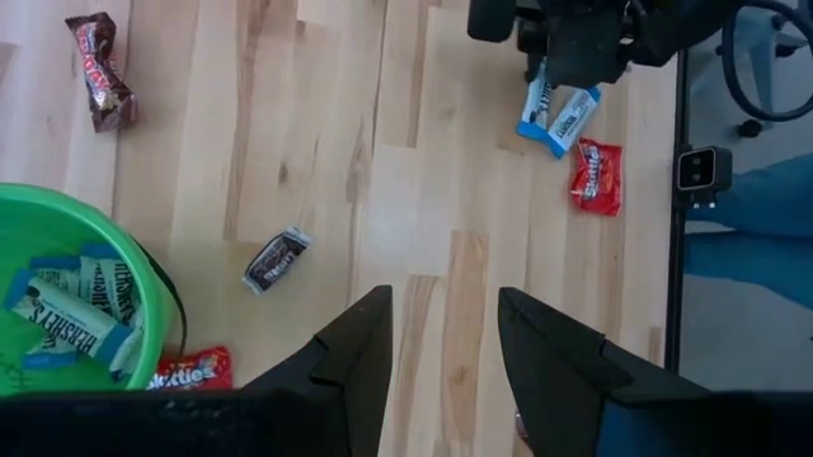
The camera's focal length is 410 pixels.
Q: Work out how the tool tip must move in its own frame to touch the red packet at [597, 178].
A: Using the gripper's own axes, the move from the fingertips to the red packet at [597, 178] is 0.195 meters to the right, 0.043 meters down and 0.349 meters forward.
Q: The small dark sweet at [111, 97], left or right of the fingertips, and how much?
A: 0.261 meters to the left.
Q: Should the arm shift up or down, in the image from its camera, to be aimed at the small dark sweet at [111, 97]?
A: Up, in the image.
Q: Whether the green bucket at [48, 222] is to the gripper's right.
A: nope
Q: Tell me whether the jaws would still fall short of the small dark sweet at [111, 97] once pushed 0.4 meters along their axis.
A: nope
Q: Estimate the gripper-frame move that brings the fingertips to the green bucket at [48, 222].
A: You'd move 0.255 meters to the left, 0.033 meters down and 0.164 meters forward.
